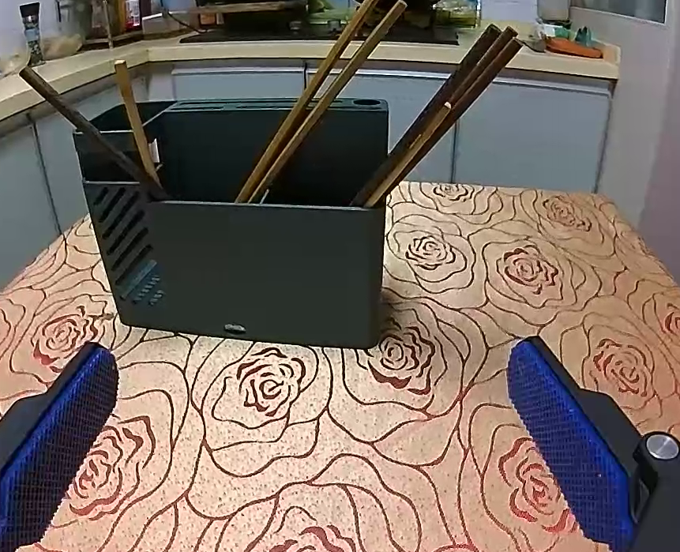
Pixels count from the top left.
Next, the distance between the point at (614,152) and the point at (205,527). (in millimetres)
1118

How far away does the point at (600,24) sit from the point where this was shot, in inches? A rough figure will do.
40

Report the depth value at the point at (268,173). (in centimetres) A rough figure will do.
31

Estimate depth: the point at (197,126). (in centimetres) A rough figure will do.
31

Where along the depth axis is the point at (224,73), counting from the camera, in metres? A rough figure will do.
1.11

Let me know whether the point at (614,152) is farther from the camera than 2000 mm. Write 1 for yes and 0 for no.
0

